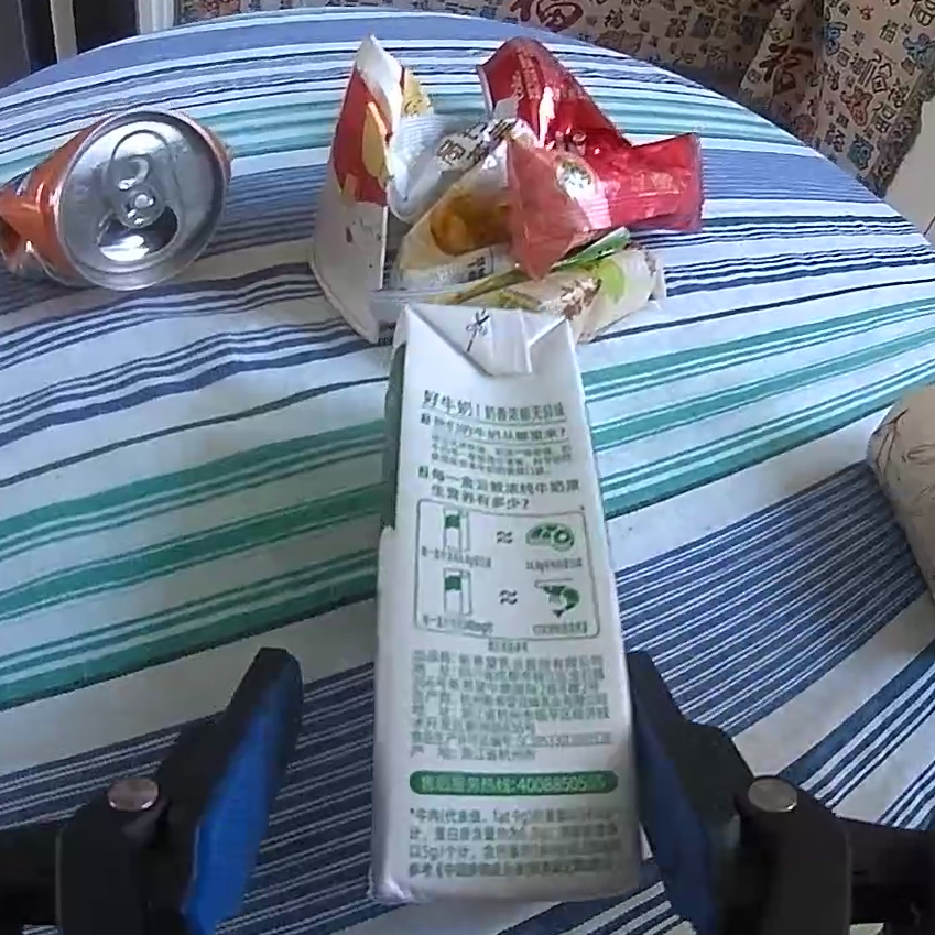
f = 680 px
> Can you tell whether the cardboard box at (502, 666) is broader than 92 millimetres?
No.
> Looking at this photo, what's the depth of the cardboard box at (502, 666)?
Around 3.9 inches.
